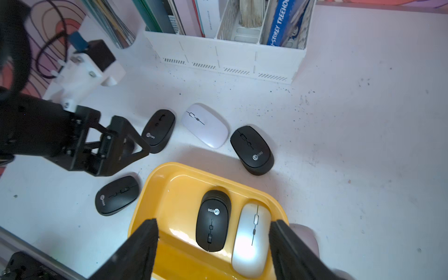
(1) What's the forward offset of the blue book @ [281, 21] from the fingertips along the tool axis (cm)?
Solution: 26.8
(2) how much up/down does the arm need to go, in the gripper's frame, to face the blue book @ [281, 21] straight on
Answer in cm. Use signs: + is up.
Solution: +13.8
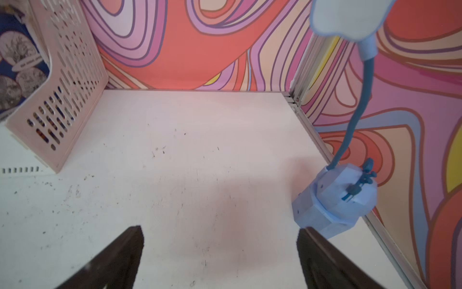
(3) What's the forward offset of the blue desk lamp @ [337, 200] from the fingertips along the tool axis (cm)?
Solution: 6.4
